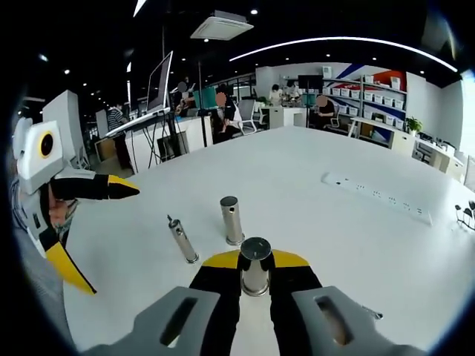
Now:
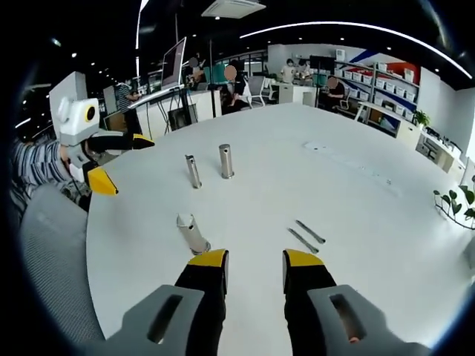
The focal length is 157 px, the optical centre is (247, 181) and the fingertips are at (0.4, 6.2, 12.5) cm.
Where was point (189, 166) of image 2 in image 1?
[176, 238]
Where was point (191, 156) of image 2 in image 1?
[176, 221]
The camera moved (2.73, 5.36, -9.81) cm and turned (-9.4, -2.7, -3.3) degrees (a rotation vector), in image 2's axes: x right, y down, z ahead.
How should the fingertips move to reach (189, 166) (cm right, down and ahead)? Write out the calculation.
In image 1: (176, 238)
Lens distortion: too large to triangulate
Depth by eye: about 25.1 cm
Right of the camera: about -9.7 cm
Down from the camera: about -2.5 cm
Offset = (right, down, depth) - fingertips = (-9.7, -2.5, 25.1) - (0.4, 6.2, 12.5) = (-10.1, -8.7, 12.6) cm
Between the fingers? no
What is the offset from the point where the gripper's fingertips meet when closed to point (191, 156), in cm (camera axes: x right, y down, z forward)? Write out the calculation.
In image 1: (176, 221)
Lens distortion: too large to triangulate
Depth by eye: about 24.8 cm
Right of the camera: about -9.4 cm
Down from the camera: about -4.2 cm
Offset = (right, down, depth) - fingertips = (-9.4, -4.2, 24.8) - (0.4, 6.2, 12.5) = (-9.8, -10.4, 12.3) cm
Between the fingers? no
